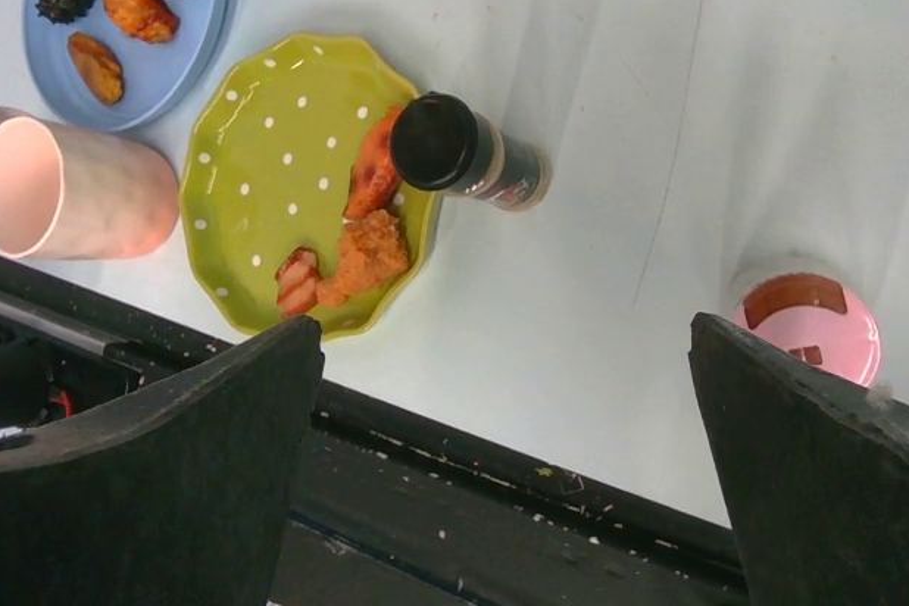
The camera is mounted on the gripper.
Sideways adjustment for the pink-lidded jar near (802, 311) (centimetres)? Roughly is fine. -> right: 10
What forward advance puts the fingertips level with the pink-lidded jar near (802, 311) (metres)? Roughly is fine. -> 0.04
